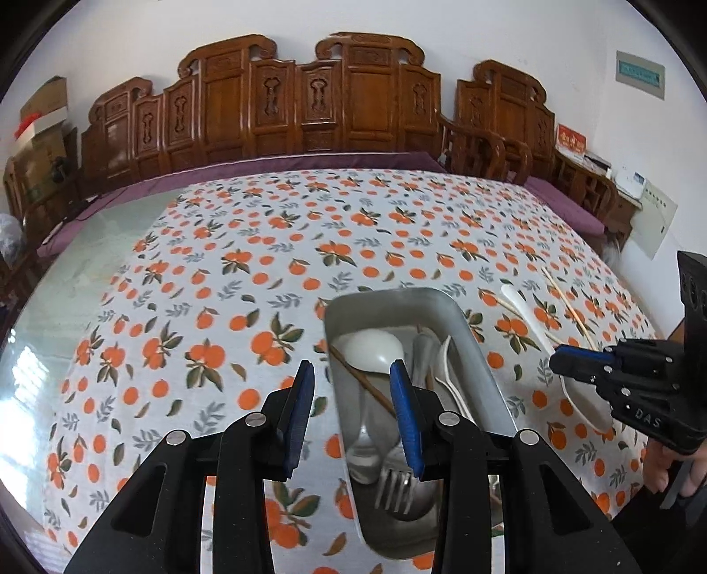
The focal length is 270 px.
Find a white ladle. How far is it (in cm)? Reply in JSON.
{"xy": [371, 349], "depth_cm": 23.7}
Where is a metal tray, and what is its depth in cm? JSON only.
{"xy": [477, 349], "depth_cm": 20.8}
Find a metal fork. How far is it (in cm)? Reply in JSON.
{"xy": [395, 464], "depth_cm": 17.8}
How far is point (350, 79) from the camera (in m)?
0.955
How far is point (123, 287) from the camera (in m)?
0.308
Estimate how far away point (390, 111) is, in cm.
105.4
